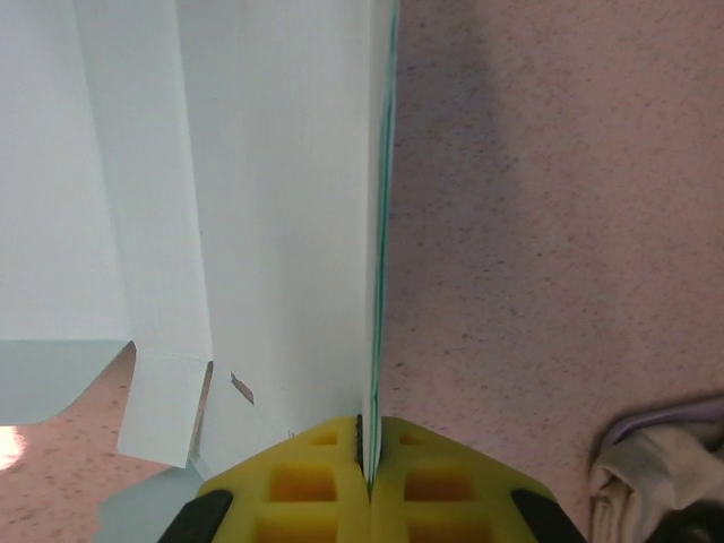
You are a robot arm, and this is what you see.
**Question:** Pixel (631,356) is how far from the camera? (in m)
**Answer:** 0.377 metres, roughly.

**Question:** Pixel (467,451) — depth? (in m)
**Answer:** Maybe 0.073 metres.

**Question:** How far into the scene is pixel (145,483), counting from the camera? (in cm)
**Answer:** It's 23.7 centimetres away.

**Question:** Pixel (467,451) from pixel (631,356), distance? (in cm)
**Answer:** I'd say 37.3 centimetres.

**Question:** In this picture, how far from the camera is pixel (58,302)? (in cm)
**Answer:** It's roughly 17.7 centimetres from the lens.

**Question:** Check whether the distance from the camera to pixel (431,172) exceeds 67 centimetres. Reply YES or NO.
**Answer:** NO

